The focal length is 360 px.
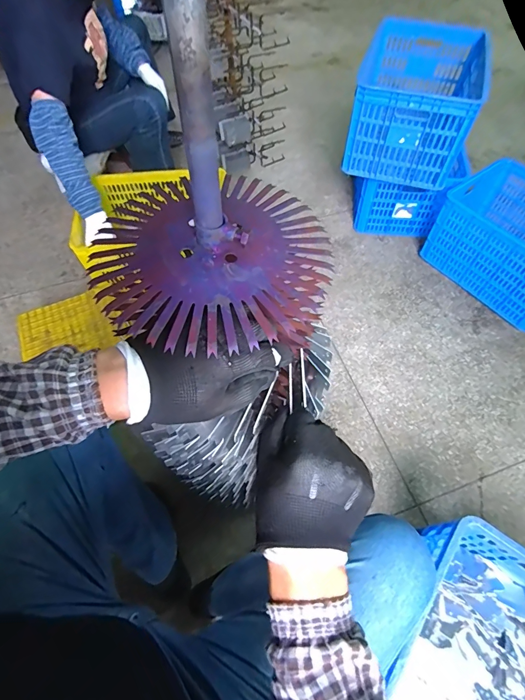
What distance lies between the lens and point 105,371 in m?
0.292

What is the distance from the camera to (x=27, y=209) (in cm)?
137.4

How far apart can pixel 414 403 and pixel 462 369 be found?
0.184m

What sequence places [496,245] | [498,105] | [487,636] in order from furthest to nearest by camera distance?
[498,105], [496,245], [487,636]

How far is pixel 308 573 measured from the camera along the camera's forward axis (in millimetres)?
295

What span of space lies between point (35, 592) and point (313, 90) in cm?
180.0

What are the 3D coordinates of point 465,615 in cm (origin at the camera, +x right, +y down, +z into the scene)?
(38.9, 50.9, 68.9)

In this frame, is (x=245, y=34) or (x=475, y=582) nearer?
(x=475, y=582)

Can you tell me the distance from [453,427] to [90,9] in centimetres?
146.9

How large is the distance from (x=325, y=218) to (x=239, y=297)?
1.123 metres

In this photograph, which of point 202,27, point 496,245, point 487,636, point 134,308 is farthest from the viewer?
point 496,245

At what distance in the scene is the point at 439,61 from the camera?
1.054 m

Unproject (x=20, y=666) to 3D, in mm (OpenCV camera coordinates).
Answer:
(-222, 290, 330)

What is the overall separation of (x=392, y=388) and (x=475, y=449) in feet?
0.842

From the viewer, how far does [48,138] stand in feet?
3.090

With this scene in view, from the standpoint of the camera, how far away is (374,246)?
49.79 inches

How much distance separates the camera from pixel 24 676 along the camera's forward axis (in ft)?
1.070

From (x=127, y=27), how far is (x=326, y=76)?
2.795 ft

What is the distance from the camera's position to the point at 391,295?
119.2cm

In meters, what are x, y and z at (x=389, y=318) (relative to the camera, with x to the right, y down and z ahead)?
(0.409, -0.100, 1.154)

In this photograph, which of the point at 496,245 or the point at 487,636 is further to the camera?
the point at 496,245

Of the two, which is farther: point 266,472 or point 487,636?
point 487,636

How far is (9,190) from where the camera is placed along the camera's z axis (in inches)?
53.22
